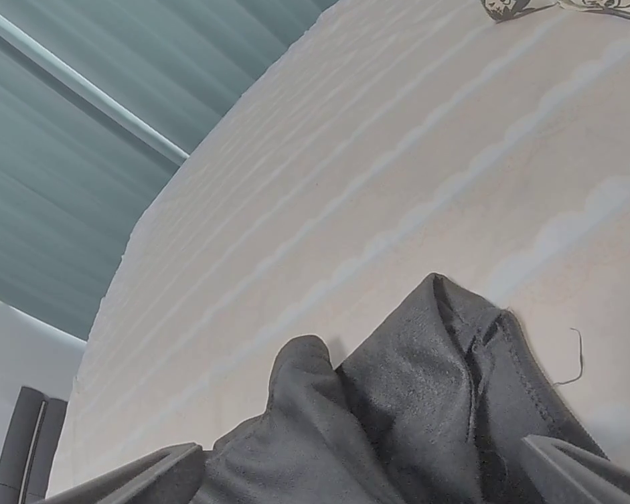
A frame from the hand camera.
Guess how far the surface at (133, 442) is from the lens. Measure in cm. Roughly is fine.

Its depth is about 35 cm.

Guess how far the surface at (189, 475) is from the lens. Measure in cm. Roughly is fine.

Its depth is about 8 cm.

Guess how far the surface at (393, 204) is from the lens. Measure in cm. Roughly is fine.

Its depth is about 23 cm.

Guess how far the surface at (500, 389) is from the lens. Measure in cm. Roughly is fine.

Its depth is about 12 cm.

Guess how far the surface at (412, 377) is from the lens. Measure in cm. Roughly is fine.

Its depth is about 14 cm.

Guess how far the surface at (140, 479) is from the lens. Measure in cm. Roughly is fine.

Its depth is about 7 cm.

